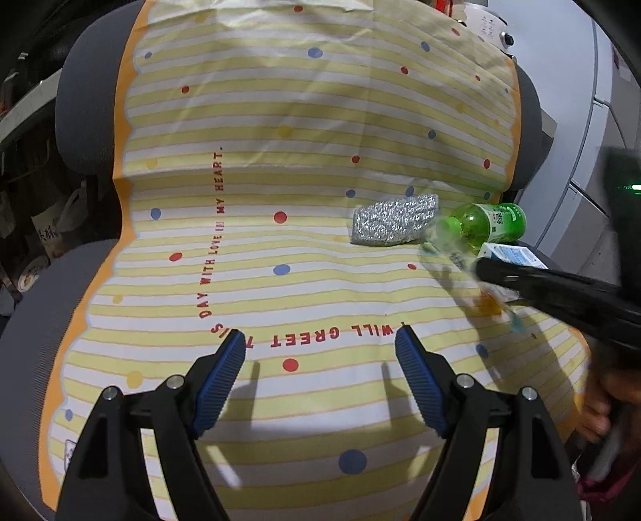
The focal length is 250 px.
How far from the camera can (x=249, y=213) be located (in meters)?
0.28

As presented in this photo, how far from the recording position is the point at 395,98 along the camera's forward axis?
0.21 m

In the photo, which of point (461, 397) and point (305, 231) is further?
point (305, 231)

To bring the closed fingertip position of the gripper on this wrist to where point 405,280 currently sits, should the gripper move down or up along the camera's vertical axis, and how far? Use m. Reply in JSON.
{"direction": "up", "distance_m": 0.025}

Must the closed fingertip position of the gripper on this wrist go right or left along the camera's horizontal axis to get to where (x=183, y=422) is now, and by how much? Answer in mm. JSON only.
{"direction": "left", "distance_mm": 41}

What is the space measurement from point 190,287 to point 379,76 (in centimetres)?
28.2

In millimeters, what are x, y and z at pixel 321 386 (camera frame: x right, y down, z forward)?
(1, 70, 137)

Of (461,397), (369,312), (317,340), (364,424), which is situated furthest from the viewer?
(369,312)

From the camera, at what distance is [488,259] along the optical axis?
0.16 meters

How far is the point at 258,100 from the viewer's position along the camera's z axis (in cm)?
20.1

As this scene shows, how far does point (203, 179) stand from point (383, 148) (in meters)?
0.20

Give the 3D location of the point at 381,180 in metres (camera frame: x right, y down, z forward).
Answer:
(0.074, -0.109, 0.279)

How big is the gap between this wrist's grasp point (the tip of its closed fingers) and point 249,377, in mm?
54

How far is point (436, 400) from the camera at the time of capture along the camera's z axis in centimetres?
6.9

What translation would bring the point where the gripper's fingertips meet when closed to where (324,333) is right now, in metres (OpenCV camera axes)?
(0.004, 0.009, 0.036)

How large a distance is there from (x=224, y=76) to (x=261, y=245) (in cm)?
19.0

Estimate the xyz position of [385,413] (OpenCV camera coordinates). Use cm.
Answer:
(3.9, 8.4, 12.5)

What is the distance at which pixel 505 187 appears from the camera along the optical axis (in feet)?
1.05

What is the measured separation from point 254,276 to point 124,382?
0.14 metres

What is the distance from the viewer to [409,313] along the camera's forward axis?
191 mm

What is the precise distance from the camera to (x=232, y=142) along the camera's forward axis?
8.77 inches

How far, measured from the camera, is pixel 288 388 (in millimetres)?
135

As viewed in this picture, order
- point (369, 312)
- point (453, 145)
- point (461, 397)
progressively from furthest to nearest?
point (453, 145) → point (369, 312) → point (461, 397)

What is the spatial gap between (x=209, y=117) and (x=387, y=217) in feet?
0.74

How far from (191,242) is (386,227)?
218 mm

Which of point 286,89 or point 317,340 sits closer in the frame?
point 317,340

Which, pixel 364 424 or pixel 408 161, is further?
pixel 408 161
